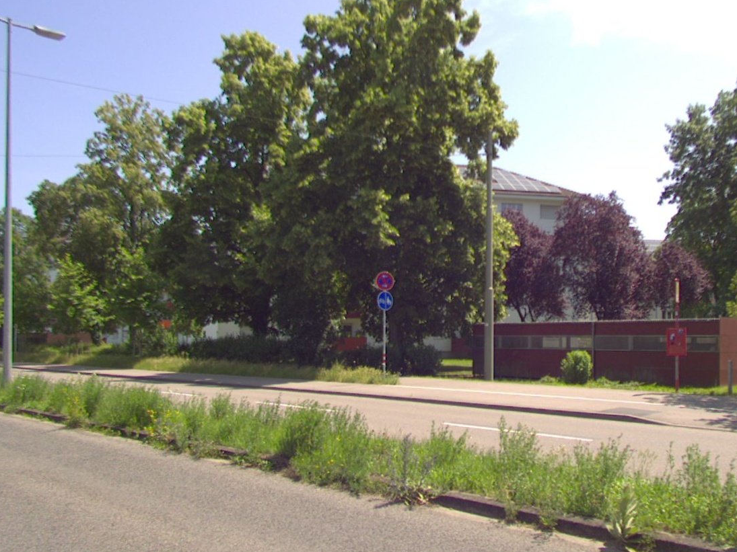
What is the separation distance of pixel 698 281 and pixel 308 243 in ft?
75.0

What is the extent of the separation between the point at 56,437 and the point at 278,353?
887 inches

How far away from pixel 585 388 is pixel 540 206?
137 feet

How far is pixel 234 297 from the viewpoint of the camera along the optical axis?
3751 centimetres

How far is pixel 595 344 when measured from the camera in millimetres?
24067

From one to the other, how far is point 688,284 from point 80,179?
4155 centimetres

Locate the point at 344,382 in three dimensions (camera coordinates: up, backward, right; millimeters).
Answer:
(-3529, -22955, -773)

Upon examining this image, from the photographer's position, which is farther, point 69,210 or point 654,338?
point 69,210

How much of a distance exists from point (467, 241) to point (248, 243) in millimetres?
14258

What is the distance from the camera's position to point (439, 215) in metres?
28.5

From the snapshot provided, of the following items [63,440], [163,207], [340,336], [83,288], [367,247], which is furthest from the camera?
[83,288]

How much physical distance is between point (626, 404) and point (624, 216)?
23005mm

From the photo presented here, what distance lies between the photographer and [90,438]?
33.8ft

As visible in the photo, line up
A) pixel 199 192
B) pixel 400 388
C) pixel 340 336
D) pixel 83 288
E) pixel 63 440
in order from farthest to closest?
pixel 83 288 > pixel 199 192 > pixel 340 336 > pixel 400 388 > pixel 63 440

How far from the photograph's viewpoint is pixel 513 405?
1523cm

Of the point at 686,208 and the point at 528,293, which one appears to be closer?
the point at 528,293

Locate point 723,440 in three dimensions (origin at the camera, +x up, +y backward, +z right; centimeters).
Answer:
(-258, -1023, 577)

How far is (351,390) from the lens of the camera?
20.5 metres

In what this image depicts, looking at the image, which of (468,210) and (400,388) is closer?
(400,388)

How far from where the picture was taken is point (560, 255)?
37.6 meters

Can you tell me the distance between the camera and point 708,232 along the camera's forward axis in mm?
52515

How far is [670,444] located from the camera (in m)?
9.69

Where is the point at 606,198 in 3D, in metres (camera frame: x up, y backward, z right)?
(4.16, -35.84, 13.00)
